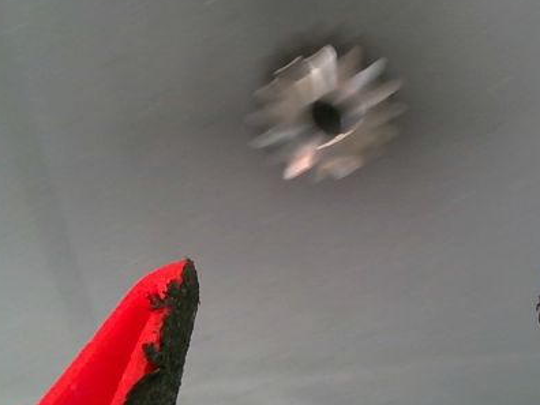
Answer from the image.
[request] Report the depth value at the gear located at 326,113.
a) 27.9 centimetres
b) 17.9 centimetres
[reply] b
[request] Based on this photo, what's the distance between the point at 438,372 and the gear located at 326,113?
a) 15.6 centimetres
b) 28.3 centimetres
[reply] a
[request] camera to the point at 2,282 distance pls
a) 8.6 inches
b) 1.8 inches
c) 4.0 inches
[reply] a
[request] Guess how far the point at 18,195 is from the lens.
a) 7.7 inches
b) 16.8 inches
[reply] a
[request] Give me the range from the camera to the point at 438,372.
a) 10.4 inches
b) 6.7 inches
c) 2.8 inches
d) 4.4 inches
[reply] a
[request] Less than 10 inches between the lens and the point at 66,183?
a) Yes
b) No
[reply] a
